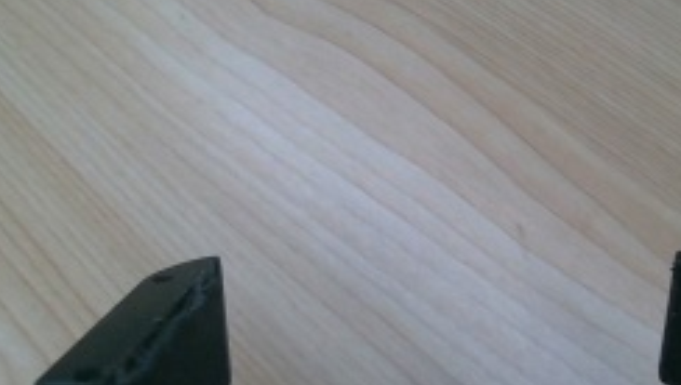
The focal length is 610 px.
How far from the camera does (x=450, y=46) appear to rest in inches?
7.16

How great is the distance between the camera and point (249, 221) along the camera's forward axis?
0.479 ft

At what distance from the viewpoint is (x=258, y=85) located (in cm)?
16.9

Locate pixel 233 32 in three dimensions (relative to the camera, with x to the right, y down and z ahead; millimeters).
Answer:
(-30, -45, 178)

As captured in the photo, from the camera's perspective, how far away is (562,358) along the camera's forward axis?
0.132 metres

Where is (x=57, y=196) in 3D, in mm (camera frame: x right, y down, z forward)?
(-65, 1, 146)

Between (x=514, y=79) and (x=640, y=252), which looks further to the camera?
(x=514, y=79)

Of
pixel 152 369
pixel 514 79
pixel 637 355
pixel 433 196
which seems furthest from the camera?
pixel 514 79

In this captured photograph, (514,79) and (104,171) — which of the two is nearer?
(104,171)

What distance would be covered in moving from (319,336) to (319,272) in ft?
0.051

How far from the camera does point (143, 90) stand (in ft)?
0.541

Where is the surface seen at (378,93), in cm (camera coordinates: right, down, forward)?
(1.1, -2.7, 17.0)

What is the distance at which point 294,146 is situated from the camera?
159mm

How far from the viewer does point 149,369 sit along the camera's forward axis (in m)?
0.068

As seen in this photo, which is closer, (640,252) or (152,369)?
(152,369)

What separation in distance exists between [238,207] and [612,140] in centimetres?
10.5

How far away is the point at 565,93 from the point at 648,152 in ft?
0.096

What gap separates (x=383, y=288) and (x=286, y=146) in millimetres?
46

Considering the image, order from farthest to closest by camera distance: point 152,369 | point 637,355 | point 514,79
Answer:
point 514,79 → point 637,355 → point 152,369

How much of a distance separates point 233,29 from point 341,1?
3.4cm

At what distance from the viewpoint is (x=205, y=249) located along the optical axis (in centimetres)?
14.1

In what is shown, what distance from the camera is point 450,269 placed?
5.61 inches
